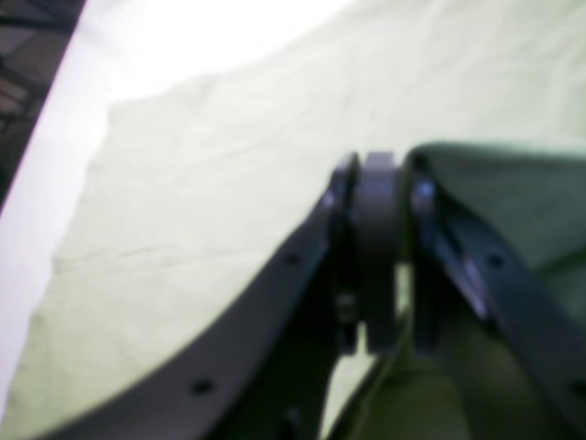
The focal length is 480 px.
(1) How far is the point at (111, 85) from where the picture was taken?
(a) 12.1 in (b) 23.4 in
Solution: (b) 23.4 in
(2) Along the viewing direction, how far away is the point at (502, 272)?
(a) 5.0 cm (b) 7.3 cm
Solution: (b) 7.3 cm
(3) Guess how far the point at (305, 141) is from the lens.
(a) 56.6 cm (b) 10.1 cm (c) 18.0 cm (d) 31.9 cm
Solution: (d) 31.9 cm
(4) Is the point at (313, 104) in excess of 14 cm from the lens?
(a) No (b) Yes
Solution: (b) Yes
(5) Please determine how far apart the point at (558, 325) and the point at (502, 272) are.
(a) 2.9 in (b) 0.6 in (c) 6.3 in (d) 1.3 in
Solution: (b) 0.6 in
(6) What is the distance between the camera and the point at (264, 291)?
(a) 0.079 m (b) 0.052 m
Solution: (a) 0.079 m
